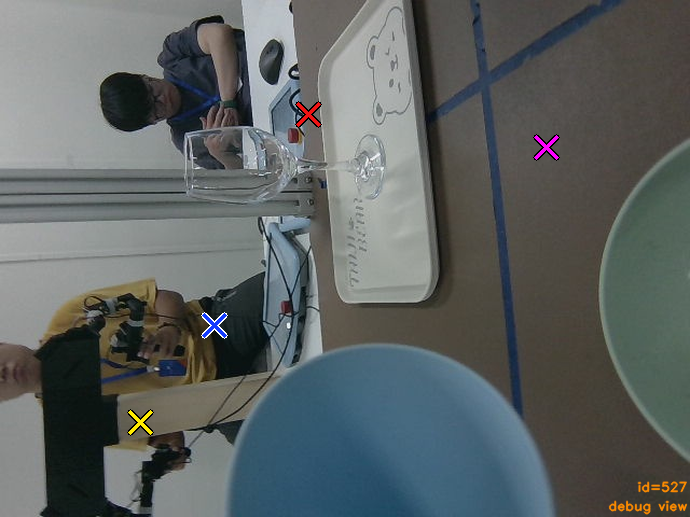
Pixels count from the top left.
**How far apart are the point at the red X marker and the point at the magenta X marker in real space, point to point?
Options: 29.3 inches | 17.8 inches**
17.8 inches

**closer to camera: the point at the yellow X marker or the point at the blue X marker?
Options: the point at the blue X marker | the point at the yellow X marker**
the point at the yellow X marker

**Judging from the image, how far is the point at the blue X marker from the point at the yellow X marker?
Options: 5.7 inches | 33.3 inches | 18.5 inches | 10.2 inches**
18.5 inches

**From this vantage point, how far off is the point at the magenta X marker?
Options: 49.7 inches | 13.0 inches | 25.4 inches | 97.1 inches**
13.0 inches

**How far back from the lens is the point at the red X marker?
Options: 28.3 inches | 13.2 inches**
28.3 inches

